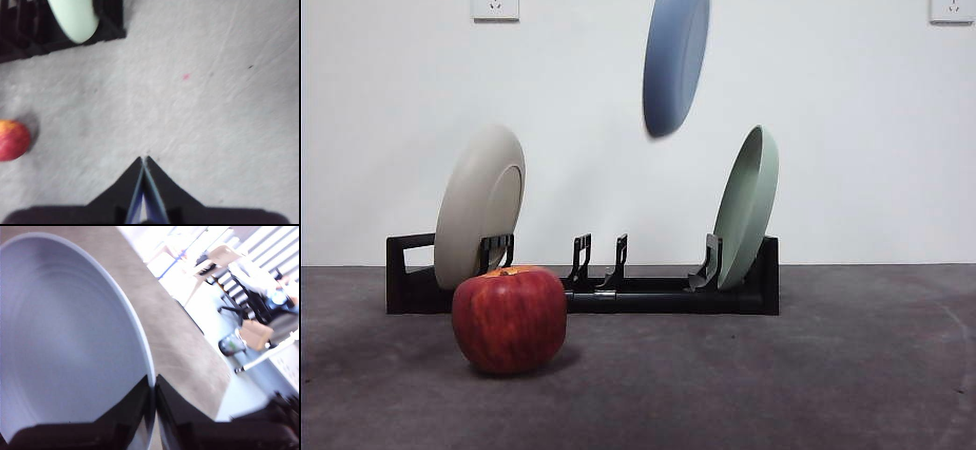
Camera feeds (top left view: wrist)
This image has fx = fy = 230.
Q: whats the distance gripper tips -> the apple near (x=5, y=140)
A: 341 millimetres
